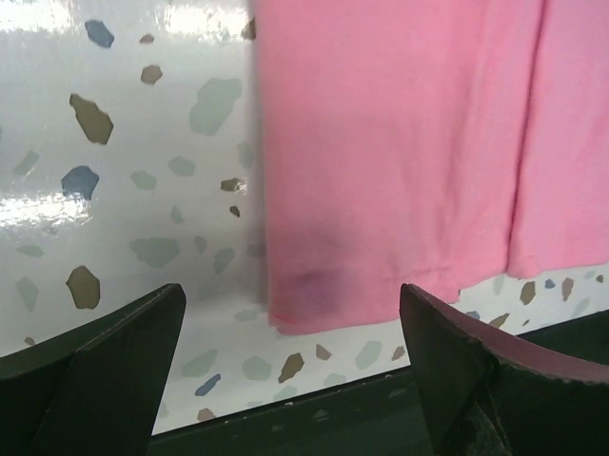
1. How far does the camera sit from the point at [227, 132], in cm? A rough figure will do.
It's roughly 16 centimeters from the lens.
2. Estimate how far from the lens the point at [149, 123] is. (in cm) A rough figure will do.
The camera is 15 centimeters from the point at [149, 123].
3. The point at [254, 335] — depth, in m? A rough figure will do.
Depth: 0.20 meters.
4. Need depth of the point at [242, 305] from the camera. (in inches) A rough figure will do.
Approximately 7 inches.
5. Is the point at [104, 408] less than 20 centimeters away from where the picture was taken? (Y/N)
Y.
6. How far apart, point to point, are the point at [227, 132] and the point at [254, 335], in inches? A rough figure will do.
Roughly 4 inches.
